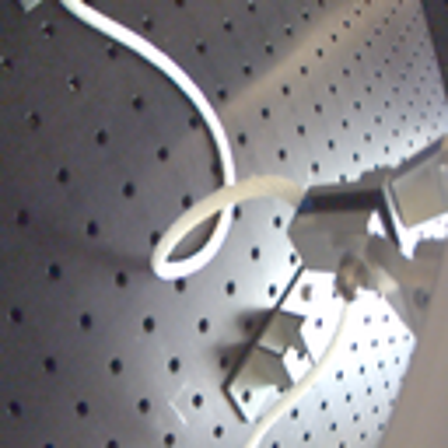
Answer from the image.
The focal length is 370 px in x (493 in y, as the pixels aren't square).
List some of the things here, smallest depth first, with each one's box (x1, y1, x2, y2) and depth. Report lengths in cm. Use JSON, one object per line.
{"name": "white cable", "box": [150, 175, 304, 273], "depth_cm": 14.8}
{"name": "white cable", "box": [60, 0, 234, 280], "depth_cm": 16.1}

